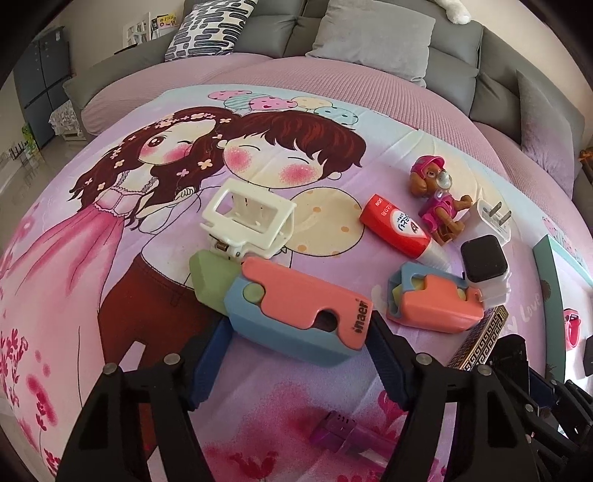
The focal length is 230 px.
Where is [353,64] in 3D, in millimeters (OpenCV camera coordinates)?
(178, -590, 502)

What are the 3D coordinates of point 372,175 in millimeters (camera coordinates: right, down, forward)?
(68, -71, 186)

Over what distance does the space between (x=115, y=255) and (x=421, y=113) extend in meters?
0.521

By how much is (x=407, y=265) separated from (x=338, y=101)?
0.967ft

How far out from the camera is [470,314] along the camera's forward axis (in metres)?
0.108

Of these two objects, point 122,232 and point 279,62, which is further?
point 279,62

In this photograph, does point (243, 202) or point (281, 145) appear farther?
point (281, 145)

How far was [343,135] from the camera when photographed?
8.54 inches

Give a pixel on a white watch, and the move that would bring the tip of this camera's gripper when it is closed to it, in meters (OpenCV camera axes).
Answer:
(486,263), offset (0.123, -0.030, -0.022)

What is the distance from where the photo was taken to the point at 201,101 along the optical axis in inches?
9.86

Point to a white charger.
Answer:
(493, 222)

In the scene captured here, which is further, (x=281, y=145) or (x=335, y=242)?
(x=281, y=145)

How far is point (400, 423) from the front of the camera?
0.090 m

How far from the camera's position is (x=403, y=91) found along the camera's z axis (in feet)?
1.321

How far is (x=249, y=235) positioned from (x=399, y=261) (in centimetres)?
10.1

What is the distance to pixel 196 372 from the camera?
0.069m

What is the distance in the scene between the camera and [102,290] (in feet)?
0.364

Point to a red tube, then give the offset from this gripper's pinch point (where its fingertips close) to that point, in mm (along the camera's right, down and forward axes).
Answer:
(400, 230), offset (70, -51, 9)

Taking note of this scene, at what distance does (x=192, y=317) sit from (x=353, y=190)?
0.489 ft

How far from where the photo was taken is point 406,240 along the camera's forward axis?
0.140 m
